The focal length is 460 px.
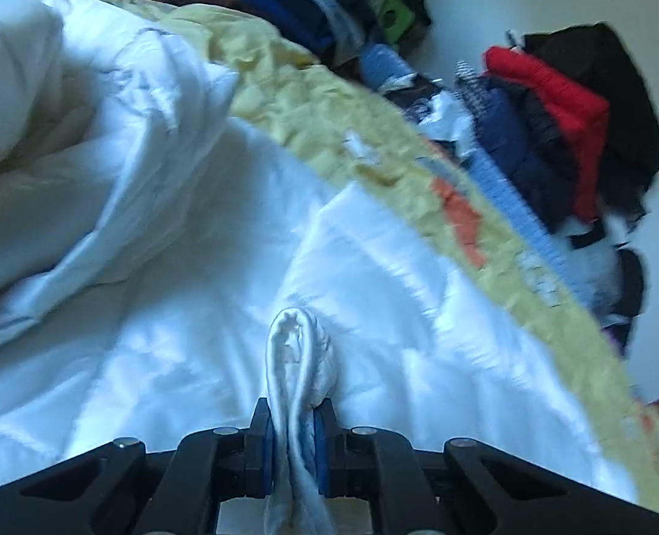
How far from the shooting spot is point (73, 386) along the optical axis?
12.9 cm

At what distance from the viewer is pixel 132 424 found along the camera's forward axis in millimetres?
133

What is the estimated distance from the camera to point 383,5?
1.950 meters

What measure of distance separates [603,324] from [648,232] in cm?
57.0

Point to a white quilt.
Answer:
(117,261)

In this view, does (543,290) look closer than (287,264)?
No

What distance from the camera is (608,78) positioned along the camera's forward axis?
132.4 cm

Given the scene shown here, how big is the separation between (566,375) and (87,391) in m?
0.506

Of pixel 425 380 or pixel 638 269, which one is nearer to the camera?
pixel 425 380

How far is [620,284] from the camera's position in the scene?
169.1 centimetres

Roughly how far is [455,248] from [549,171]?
114.4 cm

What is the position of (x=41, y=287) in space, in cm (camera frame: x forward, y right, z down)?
(11.3, -8.4, 0.5)

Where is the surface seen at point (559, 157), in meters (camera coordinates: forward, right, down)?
(1.353, 0.771, -0.378)

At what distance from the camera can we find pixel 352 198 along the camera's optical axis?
0.267 m

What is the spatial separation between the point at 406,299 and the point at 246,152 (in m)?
0.116

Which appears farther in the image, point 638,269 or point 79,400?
point 638,269

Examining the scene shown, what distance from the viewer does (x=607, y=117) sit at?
1306mm

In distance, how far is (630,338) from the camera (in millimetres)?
1707
